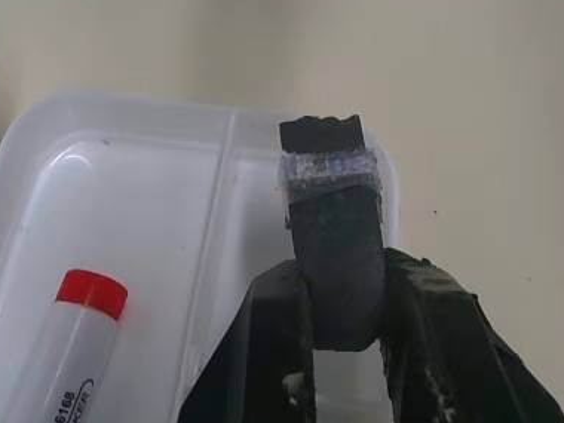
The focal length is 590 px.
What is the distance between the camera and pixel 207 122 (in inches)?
5.98

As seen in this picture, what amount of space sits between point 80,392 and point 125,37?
9.7cm

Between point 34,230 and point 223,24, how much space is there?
3.06 inches

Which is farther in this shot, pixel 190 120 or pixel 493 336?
pixel 190 120

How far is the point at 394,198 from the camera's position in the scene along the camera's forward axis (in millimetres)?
142

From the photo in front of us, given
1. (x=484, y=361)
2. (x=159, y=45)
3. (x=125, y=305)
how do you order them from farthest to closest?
1. (x=159, y=45)
2. (x=125, y=305)
3. (x=484, y=361)

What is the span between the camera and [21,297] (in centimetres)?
13.1

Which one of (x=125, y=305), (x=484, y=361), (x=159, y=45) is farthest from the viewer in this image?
(x=159, y=45)

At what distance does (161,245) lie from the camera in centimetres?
13.7

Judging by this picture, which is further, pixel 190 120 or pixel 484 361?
pixel 190 120

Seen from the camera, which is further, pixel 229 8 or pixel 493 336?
pixel 229 8

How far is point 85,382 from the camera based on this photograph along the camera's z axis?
0.122 metres

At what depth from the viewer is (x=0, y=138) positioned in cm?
15.0

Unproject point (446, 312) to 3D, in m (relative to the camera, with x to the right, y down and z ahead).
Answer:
(0.021, 0.013, 0.075)

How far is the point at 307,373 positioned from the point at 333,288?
23 millimetres

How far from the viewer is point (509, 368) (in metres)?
0.068

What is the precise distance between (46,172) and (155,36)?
50 millimetres

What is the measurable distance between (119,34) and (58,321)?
85 mm

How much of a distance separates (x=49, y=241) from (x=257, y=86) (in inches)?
2.60

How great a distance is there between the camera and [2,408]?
0.395ft

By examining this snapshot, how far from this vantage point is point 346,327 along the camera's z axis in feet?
0.293

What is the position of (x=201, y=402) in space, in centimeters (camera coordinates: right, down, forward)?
(-0.9, 2.2, 6.8)

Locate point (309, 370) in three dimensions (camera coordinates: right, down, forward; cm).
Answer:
(0.3, 1.9, 6.9)
